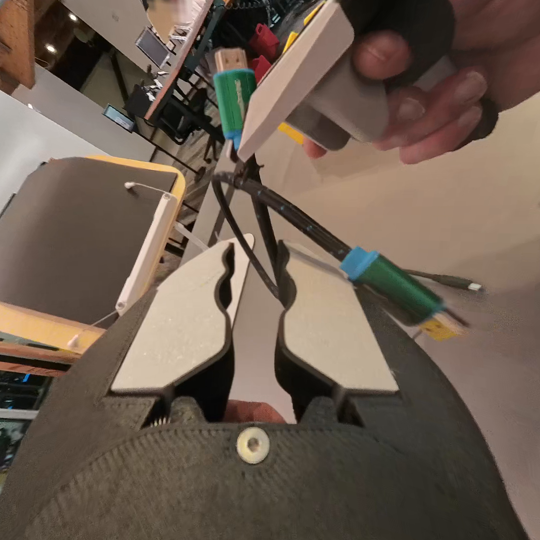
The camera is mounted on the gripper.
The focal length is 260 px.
- Give me the depth of the point at (329, 302). (in mm) Answer in JSON.
- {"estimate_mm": 89}
- Give me the depth of the point at (444, 361). (in mm) Answer in JSON.
- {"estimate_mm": 231}
- Give me the depth of the point at (169, 406). (in mm) Answer in JSON.
- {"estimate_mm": 61}
- Give me the depth of the point at (217, 348). (in mm) Answer in JSON.
- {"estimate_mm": 72}
- Give me the depth of the point at (266, 370). (in mm) Answer in JSON.
- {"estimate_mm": 366}
- Give me the depth of the point at (206, 205). (in mm) Answer in JSON.
- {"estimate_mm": 783}
- Estimate the distance from the camera to the point at (155, 215). (in mm) Answer in JSON.
- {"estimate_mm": 409}
- The point at (329, 302) to the point at (266, 370), how far (mm)? Answer in JSON.
- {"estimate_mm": 307}
